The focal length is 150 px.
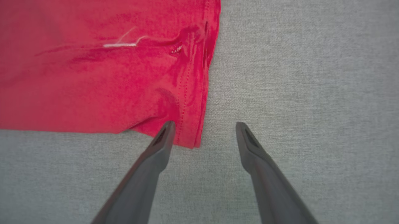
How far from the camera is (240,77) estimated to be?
0.422ft

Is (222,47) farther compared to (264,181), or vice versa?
(222,47)

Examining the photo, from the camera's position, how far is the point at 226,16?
0.135 metres

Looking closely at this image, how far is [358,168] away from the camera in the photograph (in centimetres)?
11.7

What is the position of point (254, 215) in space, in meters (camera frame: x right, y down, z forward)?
(0.046, 0.087, 0.124)

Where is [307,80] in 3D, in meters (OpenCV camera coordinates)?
(0.089, -0.026, 0.123)

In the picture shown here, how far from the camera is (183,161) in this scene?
131mm

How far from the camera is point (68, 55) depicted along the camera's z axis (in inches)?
5.47

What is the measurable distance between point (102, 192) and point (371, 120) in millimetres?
239

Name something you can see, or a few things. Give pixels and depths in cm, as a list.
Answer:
- garment (94, 77): 13.6 cm

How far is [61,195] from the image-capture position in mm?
144

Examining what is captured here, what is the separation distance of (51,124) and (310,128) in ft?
0.754

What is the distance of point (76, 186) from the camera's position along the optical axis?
0.464ft

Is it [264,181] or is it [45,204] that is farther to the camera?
[45,204]

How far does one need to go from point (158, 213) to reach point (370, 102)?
0.201m

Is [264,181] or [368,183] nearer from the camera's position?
[264,181]

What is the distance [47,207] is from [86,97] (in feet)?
0.409

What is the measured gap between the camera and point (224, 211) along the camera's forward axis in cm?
12.7
